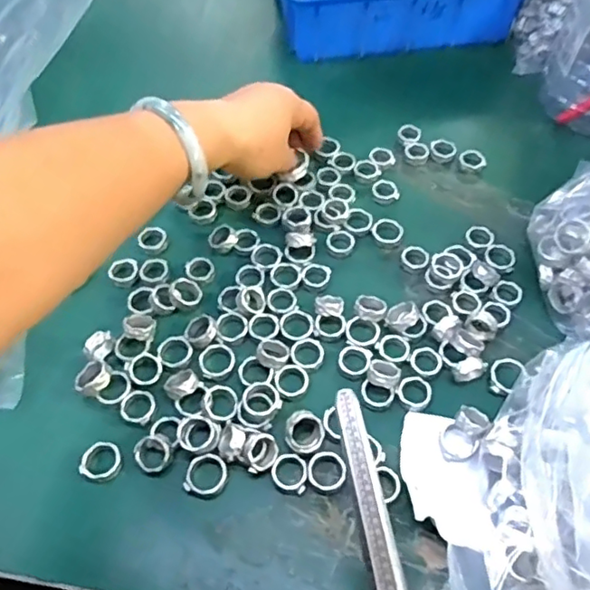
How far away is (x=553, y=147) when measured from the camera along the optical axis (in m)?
0.508

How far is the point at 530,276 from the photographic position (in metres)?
0.409

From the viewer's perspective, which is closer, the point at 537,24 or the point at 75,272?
the point at 75,272

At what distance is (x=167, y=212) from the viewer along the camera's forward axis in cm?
45.0

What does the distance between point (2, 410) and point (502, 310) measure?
32.8 cm

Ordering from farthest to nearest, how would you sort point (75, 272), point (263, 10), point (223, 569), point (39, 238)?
1. point (263, 10)
2. point (223, 569)
3. point (75, 272)
4. point (39, 238)

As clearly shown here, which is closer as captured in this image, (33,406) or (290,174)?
(33,406)

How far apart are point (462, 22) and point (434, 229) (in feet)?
0.811

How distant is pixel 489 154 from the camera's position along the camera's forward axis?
51.1cm

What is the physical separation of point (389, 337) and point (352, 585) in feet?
0.488

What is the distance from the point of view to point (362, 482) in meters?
0.280

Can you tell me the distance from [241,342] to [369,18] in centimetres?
34.5

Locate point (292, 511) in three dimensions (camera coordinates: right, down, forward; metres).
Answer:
(-0.001, 0.122, 0.328)

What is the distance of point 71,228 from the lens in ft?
0.858

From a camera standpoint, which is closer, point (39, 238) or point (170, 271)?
point (39, 238)

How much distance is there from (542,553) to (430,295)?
0.605 feet

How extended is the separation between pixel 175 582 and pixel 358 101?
0.425 meters

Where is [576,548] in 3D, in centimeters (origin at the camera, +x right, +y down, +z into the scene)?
(13.0, 11.7, 26.4)

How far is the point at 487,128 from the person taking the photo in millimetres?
523

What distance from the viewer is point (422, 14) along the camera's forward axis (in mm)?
534

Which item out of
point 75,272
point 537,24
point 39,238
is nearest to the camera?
point 39,238

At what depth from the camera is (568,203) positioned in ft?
1.339

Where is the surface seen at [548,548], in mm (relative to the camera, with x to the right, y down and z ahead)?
(120, 120, 272)
